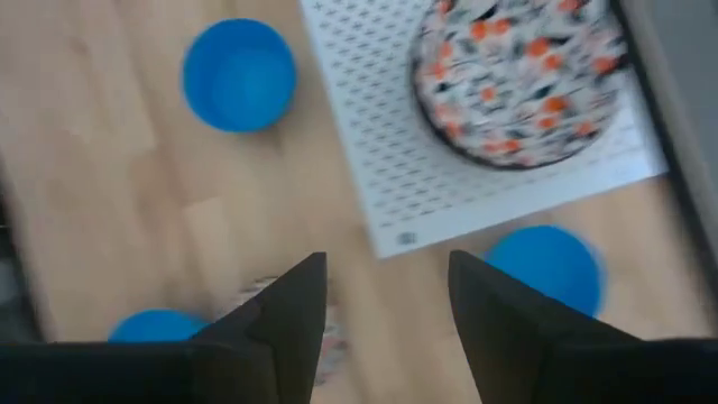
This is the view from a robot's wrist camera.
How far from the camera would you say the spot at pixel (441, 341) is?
Depth: 40.8 centimetres.

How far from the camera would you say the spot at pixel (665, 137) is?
Depth: 39.5 centimetres.

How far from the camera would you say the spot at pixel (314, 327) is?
Depth: 8.5 centimetres.

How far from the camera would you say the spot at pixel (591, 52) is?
Depth: 21.1 centimetres.

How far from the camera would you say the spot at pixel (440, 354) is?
Depth: 40.8 centimetres.

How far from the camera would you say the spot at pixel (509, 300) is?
Depth: 7.3 centimetres.

